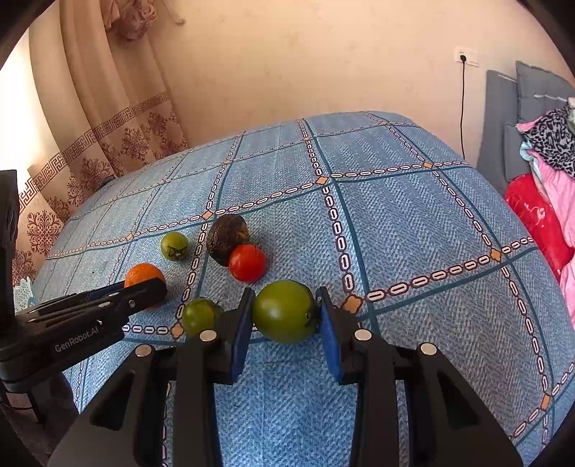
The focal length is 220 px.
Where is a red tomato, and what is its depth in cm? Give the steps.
Location: (247, 262)
Endpoints: (242, 282), (254, 244)
Apparent size = √((254 − 242)² + (282 − 244)²) = 40 px
Actual size ≈ 2.8 cm
Distance = focal length × actual size ÷ apparent size = 220 × 2.8 ÷ 40 = 15.4 cm
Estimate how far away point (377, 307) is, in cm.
11.9
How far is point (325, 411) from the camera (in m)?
0.087
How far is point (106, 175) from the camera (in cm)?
52.0
